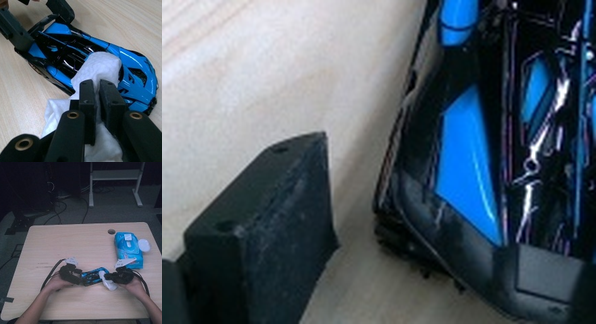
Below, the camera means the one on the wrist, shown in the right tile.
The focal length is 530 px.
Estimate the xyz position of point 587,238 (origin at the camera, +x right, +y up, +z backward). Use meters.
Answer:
(0.040, -0.015, -0.097)

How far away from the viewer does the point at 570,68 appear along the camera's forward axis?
0.107m

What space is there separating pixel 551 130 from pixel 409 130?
2.9cm

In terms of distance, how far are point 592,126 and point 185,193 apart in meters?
0.087

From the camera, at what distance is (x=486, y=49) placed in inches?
4.33

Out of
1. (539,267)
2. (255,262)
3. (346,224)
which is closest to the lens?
(255,262)

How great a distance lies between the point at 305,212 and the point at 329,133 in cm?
4.6

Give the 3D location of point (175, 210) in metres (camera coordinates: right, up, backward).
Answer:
(-0.041, -0.010, -0.116)

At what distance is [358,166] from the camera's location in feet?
0.416

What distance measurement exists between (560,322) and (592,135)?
0.039 m

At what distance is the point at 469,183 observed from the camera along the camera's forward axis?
96 mm

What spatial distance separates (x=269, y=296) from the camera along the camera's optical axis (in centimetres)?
7.3

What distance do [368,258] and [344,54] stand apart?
2.17 inches

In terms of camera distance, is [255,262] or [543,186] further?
[543,186]

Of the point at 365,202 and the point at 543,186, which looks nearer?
the point at 543,186

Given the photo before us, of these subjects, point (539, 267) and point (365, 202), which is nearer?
point (539, 267)

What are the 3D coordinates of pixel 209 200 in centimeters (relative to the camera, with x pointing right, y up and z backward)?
(-3.5, -0.8, -11.8)

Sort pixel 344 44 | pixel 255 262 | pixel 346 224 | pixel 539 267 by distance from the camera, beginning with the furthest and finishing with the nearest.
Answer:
pixel 344 44, pixel 346 224, pixel 539 267, pixel 255 262

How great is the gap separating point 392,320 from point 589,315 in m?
0.042

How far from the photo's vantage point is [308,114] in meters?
0.131

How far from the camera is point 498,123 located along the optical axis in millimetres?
103

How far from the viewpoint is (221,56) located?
134mm

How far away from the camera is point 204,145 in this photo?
0.405ft
